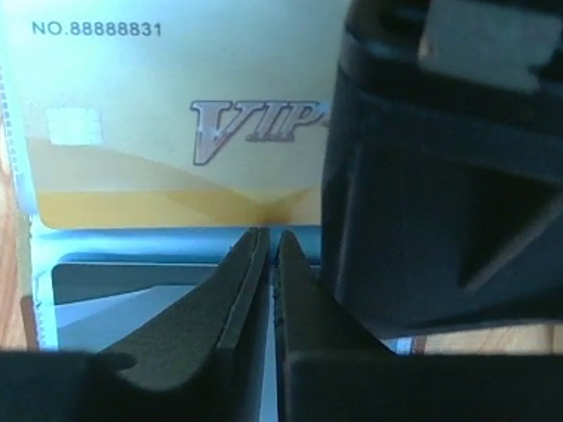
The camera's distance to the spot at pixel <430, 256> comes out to 4 in.
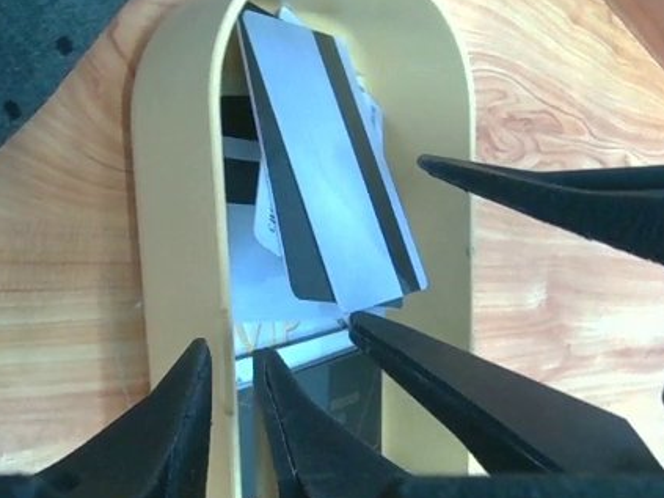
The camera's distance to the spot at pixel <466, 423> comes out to 6 in.
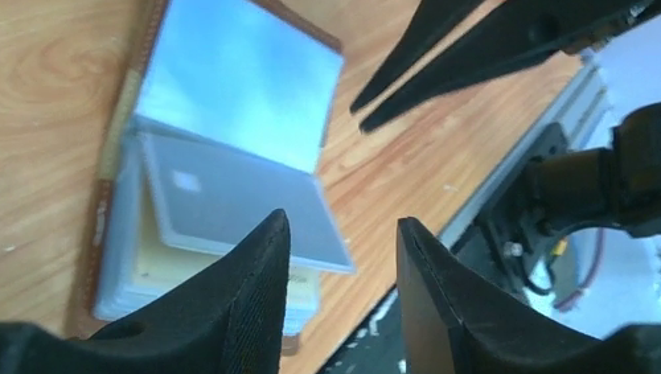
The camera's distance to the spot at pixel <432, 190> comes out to 15 in.
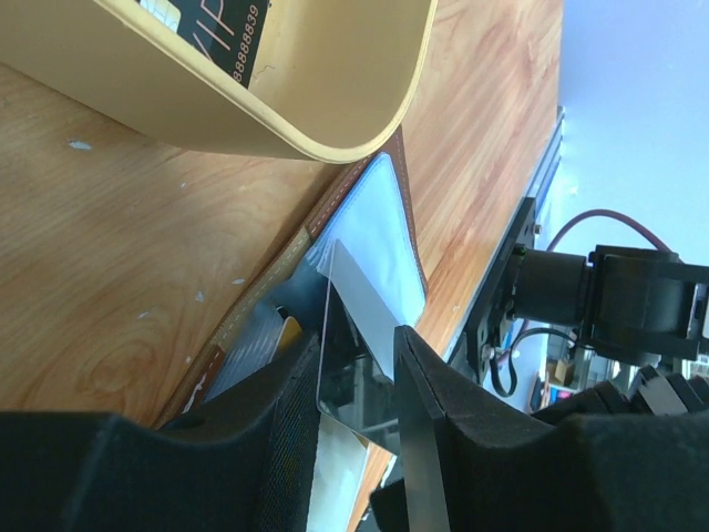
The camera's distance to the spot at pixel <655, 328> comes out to 13 in.
